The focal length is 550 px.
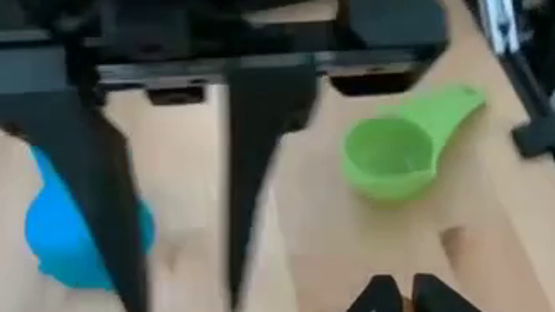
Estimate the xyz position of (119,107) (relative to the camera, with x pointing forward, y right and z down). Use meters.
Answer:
(0.448, -0.119, -0.036)

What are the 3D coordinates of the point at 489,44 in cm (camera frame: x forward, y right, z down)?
(41.8, 16.5, -8.7)

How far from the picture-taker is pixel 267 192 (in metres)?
0.371

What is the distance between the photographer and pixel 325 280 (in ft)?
1.054

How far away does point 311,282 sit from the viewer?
1.058 ft

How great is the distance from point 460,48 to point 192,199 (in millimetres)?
232

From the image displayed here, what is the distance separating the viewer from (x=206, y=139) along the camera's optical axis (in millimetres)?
410

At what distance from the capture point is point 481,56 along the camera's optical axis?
41.2 centimetres

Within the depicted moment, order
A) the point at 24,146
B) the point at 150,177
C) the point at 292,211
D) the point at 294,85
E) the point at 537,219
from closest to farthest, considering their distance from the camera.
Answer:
the point at 294,85 < the point at 537,219 < the point at 292,211 < the point at 150,177 < the point at 24,146

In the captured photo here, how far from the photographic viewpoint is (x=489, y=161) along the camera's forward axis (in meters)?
0.351

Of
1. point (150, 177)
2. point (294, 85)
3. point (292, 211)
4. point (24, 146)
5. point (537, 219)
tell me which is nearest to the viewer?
point (294, 85)

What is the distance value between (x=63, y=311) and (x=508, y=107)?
12.63 inches

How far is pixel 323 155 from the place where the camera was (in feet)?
1.251

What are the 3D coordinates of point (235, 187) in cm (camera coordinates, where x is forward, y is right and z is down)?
(16.9, -1.2, 1.0)

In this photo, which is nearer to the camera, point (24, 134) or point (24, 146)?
point (24, 134)

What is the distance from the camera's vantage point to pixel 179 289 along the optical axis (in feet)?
1.109

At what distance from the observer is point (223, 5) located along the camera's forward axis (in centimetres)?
17.2

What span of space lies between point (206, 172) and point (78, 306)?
0.117m

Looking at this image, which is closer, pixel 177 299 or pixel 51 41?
pixel 51 41

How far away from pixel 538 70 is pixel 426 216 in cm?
32.5

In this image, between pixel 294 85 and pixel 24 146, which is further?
pixel 24 146

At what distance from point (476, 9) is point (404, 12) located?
31.7 cm

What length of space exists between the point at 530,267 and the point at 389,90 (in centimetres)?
16.0
